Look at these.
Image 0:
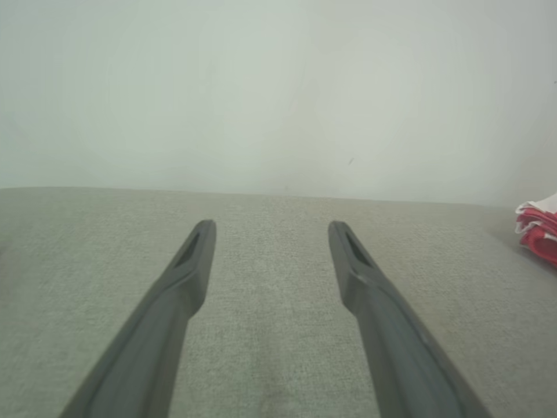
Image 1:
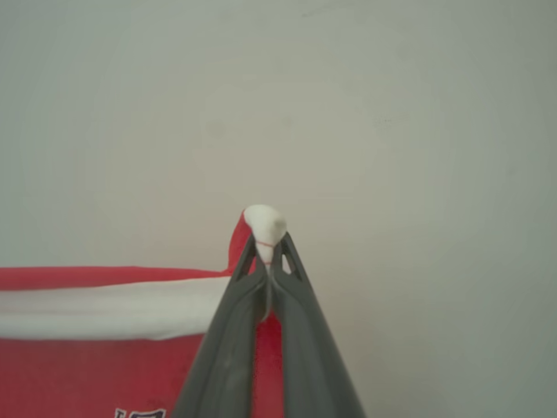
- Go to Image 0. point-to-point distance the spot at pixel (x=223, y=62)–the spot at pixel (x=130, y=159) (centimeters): 23.1
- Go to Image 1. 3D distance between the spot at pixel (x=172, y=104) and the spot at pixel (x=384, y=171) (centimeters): 23.5
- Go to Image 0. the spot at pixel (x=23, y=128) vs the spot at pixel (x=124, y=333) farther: spot at pixel (x=23, y=128)
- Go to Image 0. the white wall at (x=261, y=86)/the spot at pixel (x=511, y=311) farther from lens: white wall at (x=261, y=86)
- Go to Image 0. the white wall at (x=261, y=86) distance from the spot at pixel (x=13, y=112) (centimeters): 40.2
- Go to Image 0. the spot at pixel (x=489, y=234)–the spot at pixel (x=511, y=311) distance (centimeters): 15.0
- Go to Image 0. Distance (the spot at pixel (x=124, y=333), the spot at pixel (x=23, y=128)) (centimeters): 55.4
